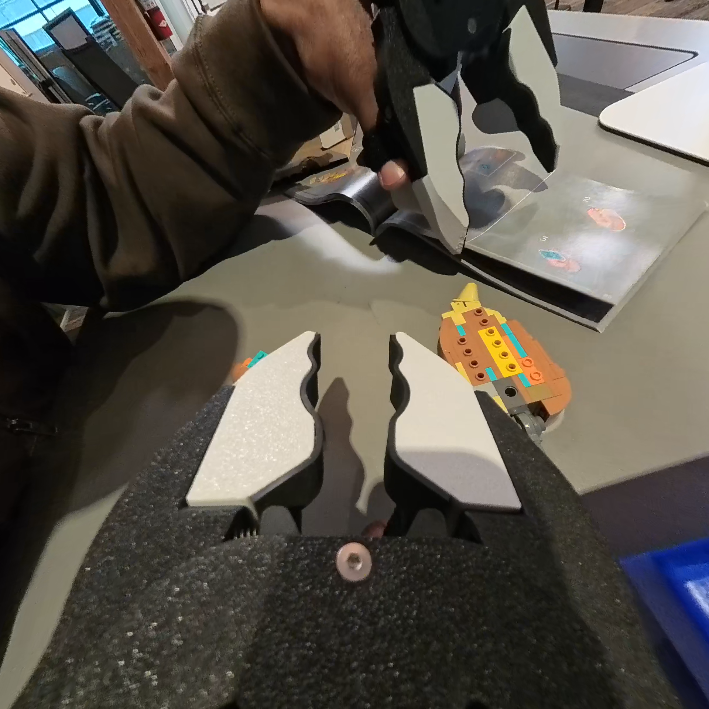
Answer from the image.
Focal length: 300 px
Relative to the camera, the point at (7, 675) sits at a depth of 0.153 m.
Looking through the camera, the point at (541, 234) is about 0.213 m away.
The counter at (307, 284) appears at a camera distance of 0.263 m.
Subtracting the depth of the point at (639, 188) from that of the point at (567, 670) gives -0.179 m.
